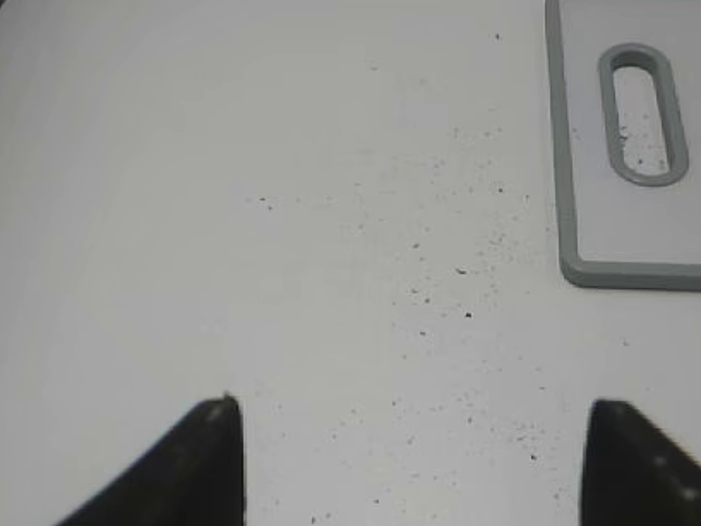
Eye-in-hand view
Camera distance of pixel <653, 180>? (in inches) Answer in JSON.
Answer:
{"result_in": 16.3}
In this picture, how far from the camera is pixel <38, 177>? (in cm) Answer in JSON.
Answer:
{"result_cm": 46.4}
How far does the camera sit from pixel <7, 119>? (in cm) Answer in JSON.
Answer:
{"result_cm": 49.6}
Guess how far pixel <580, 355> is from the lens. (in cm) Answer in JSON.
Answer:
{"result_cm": 36.5}
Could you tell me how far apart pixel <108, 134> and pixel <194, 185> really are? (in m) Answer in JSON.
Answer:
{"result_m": 0.069}
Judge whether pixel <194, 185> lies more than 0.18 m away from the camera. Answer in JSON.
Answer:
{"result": true}
